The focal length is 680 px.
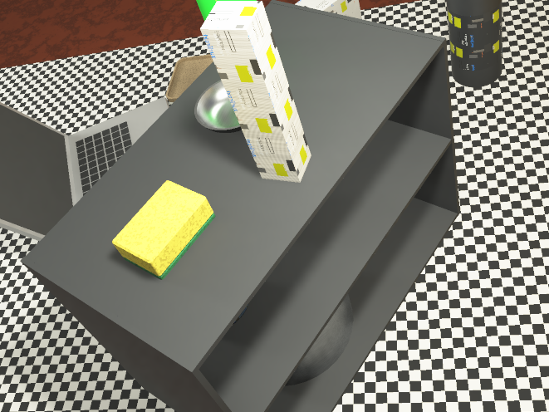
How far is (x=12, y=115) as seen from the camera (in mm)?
1288

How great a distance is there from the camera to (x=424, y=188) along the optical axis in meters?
1.03

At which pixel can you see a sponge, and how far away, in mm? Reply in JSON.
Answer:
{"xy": [164, 229], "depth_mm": 667}

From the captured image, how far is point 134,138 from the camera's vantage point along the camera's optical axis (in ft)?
4.36

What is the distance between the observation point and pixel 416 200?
1.07m

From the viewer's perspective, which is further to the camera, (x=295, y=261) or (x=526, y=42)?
(x=526, y=42)

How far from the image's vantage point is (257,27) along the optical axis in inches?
22.55

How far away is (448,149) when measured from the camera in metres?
0.93

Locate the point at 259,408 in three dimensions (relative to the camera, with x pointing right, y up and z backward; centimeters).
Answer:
(-1.6, -22.1, -74.2)

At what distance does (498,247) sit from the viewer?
986 millimetres

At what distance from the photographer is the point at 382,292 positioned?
0.98 meters

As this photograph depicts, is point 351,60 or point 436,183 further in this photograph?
point 436,183

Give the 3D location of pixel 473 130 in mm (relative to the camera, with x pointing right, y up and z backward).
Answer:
(335, 127, -1136)

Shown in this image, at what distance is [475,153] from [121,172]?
0.60 metres

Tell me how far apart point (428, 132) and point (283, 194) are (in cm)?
31.7

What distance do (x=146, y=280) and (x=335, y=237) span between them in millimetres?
276

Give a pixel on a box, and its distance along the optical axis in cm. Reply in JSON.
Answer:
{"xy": [257, 87], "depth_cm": 60.7}

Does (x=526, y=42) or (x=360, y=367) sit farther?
(x=526, y=42)

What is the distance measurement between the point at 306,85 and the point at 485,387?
0.45 m
